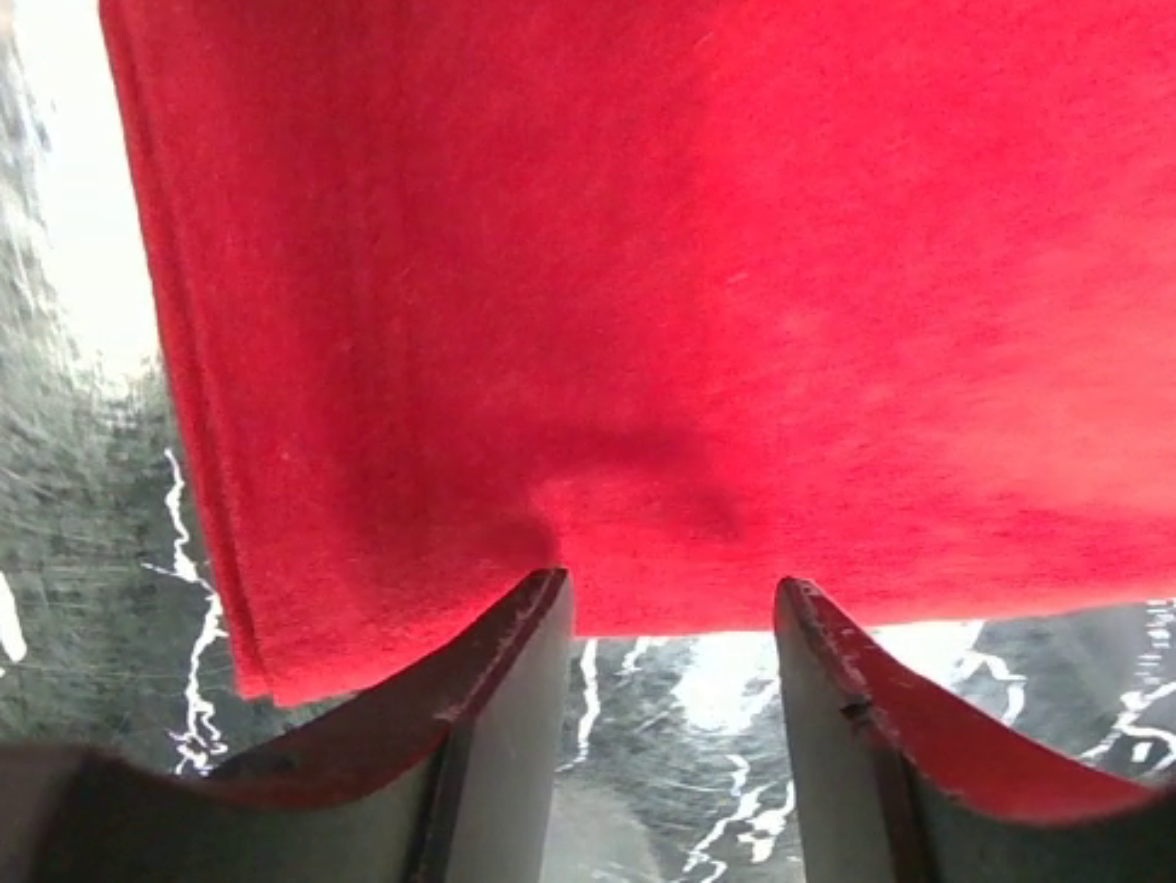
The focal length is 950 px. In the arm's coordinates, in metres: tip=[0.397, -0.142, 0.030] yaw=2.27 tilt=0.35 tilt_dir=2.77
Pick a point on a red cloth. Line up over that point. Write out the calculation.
Red cloth: at (918, 245)
Spot straight below the gripper: (652, 545)
Gap right in the image ≈ 0.037 m
Gap up in the image ≈ 0.051 m
Image right, in the arm's axes = (cos(yaw), sin(yaw)) = (cos(2.27), sin(2.27)) = (-0.644, 0.765)
Image up, in the arm's axes = (-sin(yaw), cos(yaw)) = (-0.765, -0.644)
Move = gap right × image right + gap up × image up = 0.037 × (-0.644, 0.765) + 0.051 × (-0.765, -0.644) = (-0.063, -0.005) m
Goal = tip + move = (0.397, -0.142) + (-0.063, -0.005) = (0.334, -0.147) m
Distance to move = √((-0.063)² + (-0.005)²) = 0.063 m
Lined up already (within 0.02 m)? 0.063 ≥ 0.02, so no
